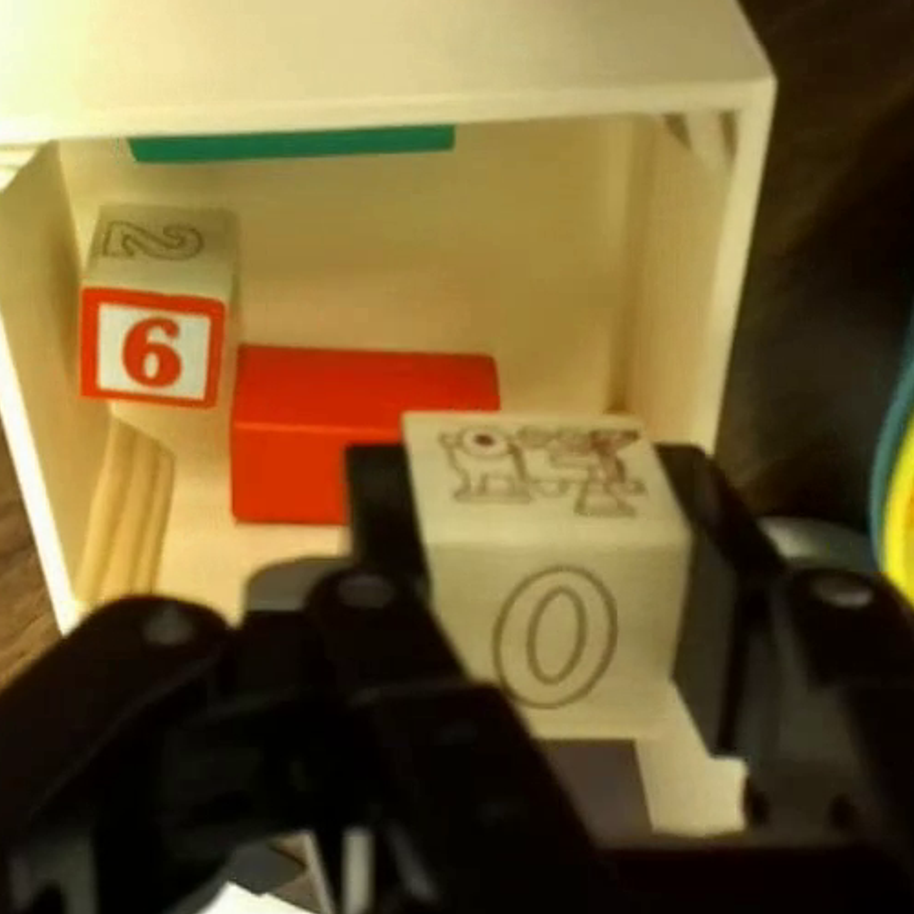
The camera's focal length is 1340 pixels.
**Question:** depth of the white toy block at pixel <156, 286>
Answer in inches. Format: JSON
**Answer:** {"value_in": 10.6}

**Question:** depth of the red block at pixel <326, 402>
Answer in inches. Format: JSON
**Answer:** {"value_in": 11.8}

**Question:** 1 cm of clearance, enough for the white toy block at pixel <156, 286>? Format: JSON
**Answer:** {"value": false}

